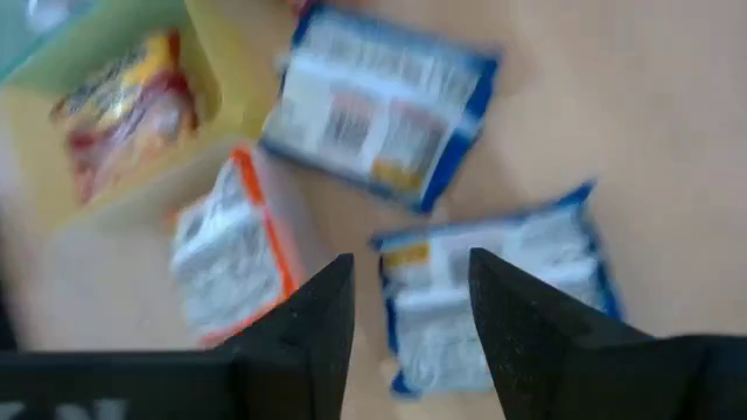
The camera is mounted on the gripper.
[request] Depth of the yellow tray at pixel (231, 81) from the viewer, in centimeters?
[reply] 25.3 centimeters
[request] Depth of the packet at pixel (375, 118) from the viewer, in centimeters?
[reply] 23.8 centimeters
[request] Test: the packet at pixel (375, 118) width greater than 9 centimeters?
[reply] Yes
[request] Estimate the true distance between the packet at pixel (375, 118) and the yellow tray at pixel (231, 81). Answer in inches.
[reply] 4.0 inches
